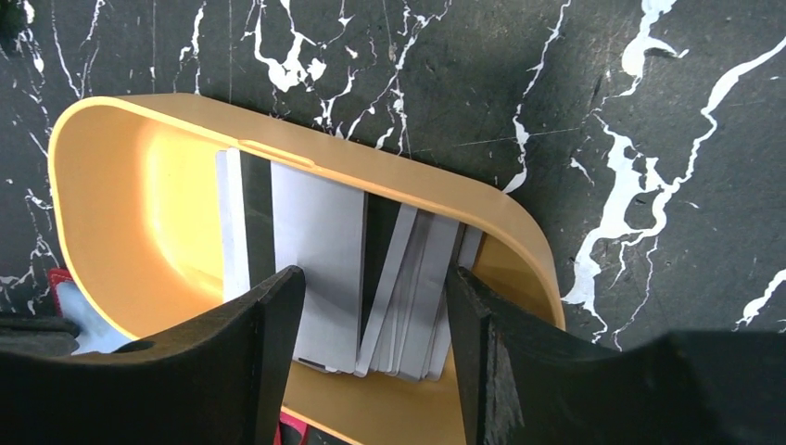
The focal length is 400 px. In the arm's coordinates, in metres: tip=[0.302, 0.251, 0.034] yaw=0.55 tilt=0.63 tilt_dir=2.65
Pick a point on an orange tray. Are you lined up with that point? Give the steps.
Orange tray: pixel (134, 144)
Going straight down, the gripper lands at: (372, 274)
Offset right in the picture ≈ -0.110 m
Offset up in the picture ≈ 0.043 m
Picture right, in the arm's axes = (cos(yaw), sin(yaw)) = (cos(0.55), sin(0.55)) = (0.853, 0.523)
Picture up, in the arm's axes = (-sin(yaw), cos(yaw)) = (-0.523, 0.853)
Move = offset right × picture right + offset up × picture up = -0.110 × (0.853, 0.523) + 0.043 × (-0.523, 0.853) = (-0.116, -0.021) m
Target = tip + move = (0.302, 0.251) + (-0.116, -0.021) = (0.186, 0.230) m
Distance to move = √((-0.116)² + (-0.021)²) = 0.118 m
Lined up (within 0.02 m)? 0.118 ≥ 0.02, so no
